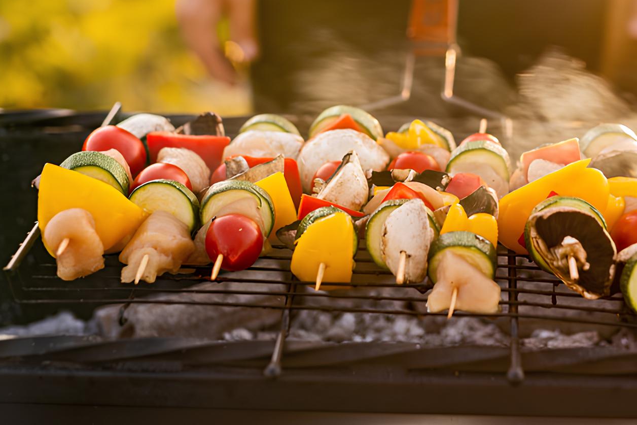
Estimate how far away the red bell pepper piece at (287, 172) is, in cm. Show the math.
Edge pixels: (244, 156), (299, 202)
Actual span: about 4.5 cm
Span in pixels = sqrt((299 - 244)^2 + (202 - 156)^2) = 72 px
Focal length: about 1560 px
Depth = focal length * actual span / span in pixels = 1560 * 4.5 / 72 = 97.5 cm
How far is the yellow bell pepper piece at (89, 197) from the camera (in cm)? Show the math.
Edge pixels: (37, 214), (147, 214)
Actual span: about 6.5 cm
Span in pixels = 147 - 37 = 110 px
Depth = focal length * actual span / span in pixels = 1560 * 6.5 / 110 = 92.2 cm
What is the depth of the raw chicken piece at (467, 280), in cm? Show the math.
Edge pixels: (427, 297), (500, 296)
Actual span: about 4.1 cm
Span in pixels = sqrt((500 - 427)^2 + (297 - 296)^2) = 73 px
Depth = focal length * actual span / span in pixels = 1560 * 4.1 / 73 = 87.6 cm
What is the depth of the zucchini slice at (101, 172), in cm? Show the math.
Edge pixels: (63, 161), (129, 192)
Actual span: about 4.5 cm
Span in pixels = sqrt((129 - 63)^2 + (192 - 161)^2) = 73 px
Depth = focal length * actual span / span in pixels = 1560 * 4.5 / 73 = 96.2 cm
